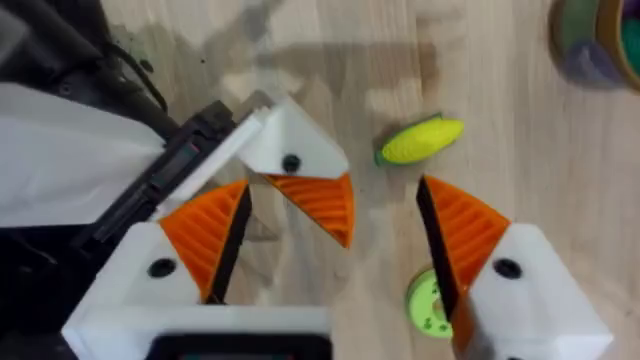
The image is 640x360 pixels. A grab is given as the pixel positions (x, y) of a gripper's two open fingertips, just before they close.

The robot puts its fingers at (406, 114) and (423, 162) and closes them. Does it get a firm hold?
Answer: Yes

